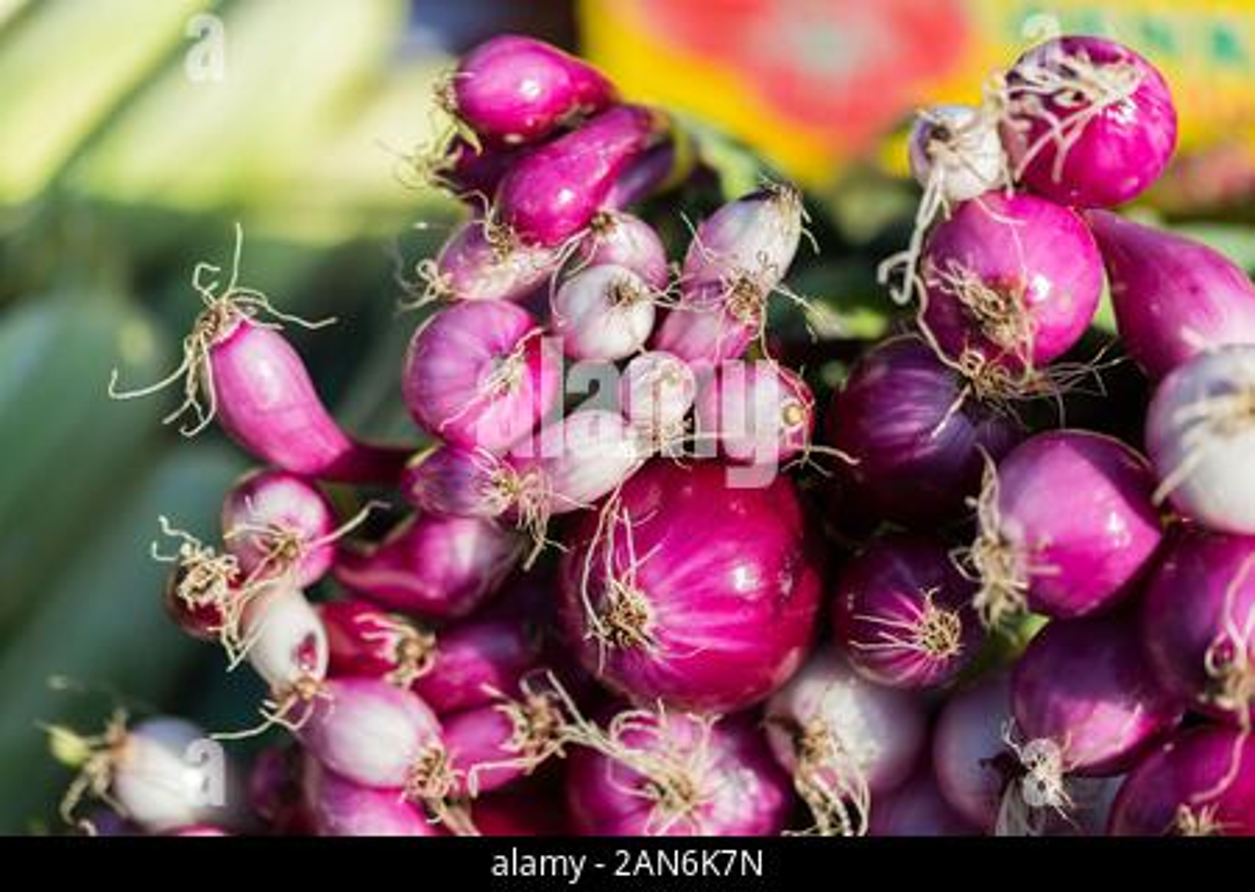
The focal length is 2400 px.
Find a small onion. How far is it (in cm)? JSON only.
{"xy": [693, 589], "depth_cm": 55.7}
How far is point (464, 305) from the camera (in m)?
0.571
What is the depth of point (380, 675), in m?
0.600
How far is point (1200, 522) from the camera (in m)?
0.513
